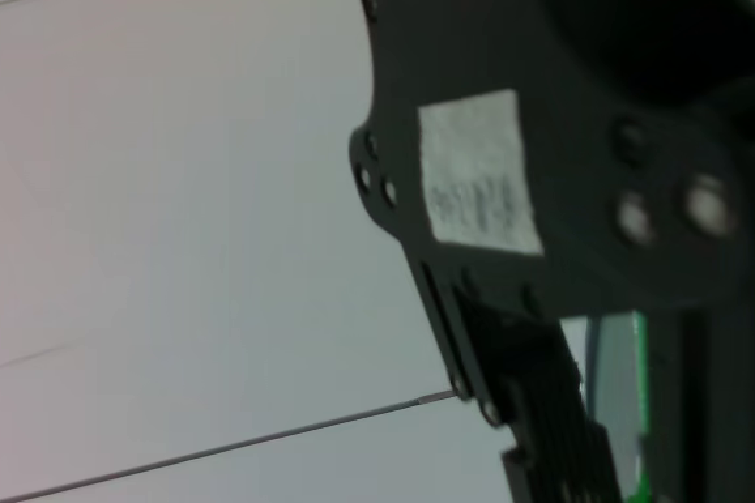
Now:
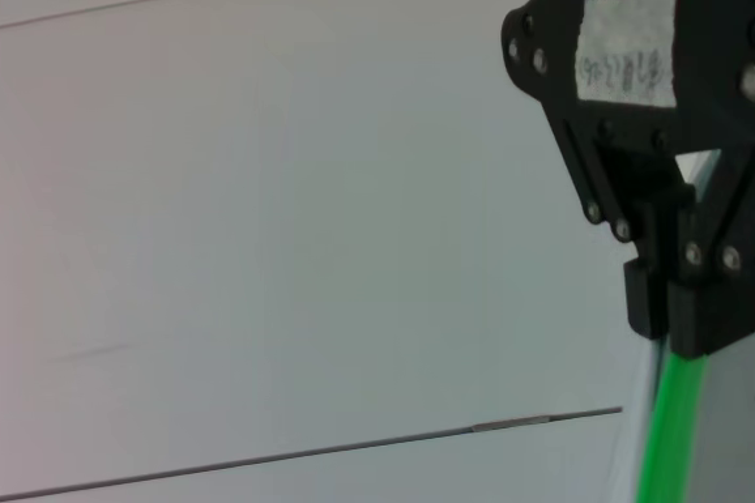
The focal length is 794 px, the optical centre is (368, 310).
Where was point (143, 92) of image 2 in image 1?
[54, 85]
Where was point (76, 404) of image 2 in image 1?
[12, 413]
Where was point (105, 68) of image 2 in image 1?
[12, 63]
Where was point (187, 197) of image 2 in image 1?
[109, 191]
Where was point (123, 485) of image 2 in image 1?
[68, 491]
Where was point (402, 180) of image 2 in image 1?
[329, 157]
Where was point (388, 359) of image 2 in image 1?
[329, 339]
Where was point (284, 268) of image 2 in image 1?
[215, 256]
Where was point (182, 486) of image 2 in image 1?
[129, 487]
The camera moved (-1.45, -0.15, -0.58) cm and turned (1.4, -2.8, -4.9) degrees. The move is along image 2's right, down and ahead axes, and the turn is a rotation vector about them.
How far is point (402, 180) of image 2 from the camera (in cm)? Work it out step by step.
Match in image 1: (329, 157)
Lens distortion: small
Without the rotation = (329, 157) rotated by (-1.4, 2.8, 4.9) degrees = (380, 176)
Parallax in x = 380 - 402 = -22 px
Pixels from centre = 380 - 368 = 12 px
Depth = (focal length × move right - pixels from centre × move ahead) / parallax = (794 × (-1.45) - 12 × (-0.58)) / (-22) = (-1151.3 - (-6.96)) / (-22) = -1144.34 / (-22) = 52.0 cm
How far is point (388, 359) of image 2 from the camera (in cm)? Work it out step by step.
Match in image 1: (329, 339)
Lens distortion: small
Without the rotation = (329, 339) rotated by (-1.4, 2.8, 4.9) degrees = (365, 357)
Parallax in x = 365 - 388 = -23 px
Pixels from centre = 365 - 368 = -3 px
Depth = (focal length × move right - pixels from centre × move ahead) / parallax = (794 × (-1.45) - (-3) × (-0.58)) / (-23) = (-1151.3 - 1.74) / (-23) = -1153.04 / (-23) = 50.1 cm
